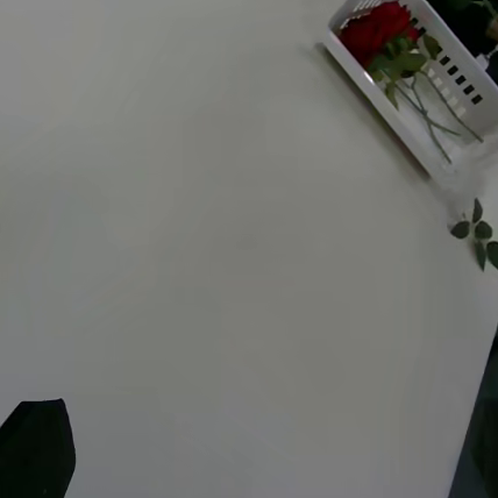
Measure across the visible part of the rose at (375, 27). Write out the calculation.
Physical size ≈ 6.9 cm
Opposite edges: (368, 12), (384, 46)
Size in the image = √((384 − 368)² + (46 − 12)²) = 38 px
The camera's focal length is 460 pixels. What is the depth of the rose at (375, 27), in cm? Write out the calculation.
Depth = focal length × physical size / size in the image = 460 × 6.9 / 38 = 83.5 cm
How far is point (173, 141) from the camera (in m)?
0.493
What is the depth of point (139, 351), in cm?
36.2
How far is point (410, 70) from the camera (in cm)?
85.0
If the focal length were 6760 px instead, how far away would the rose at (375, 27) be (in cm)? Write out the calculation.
Depth = focal length × physical size / size in the image = 6760 × 6.9 / 38 = 1227.5 cm
